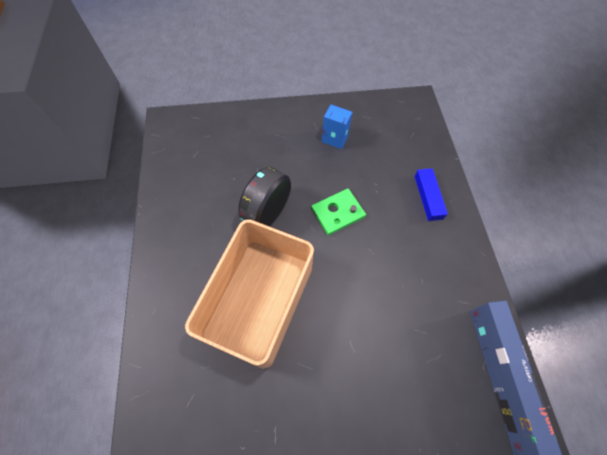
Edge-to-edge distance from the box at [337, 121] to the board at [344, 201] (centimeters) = 8.1
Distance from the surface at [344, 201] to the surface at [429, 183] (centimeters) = 13.2
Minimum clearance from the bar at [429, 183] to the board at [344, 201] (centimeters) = 9.2
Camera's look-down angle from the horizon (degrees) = 65
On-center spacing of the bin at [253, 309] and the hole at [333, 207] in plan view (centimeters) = 17.1
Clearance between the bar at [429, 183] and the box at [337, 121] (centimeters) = 12.5
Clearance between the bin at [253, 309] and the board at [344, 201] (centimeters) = 4.9
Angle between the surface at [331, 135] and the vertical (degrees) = 0
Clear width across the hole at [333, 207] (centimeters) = 1.7
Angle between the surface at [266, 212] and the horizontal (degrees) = 89
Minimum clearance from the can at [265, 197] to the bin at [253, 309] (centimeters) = 0.4
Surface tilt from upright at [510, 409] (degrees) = 0
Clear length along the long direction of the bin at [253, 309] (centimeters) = 14.5
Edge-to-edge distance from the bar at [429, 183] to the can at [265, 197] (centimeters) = 19.9
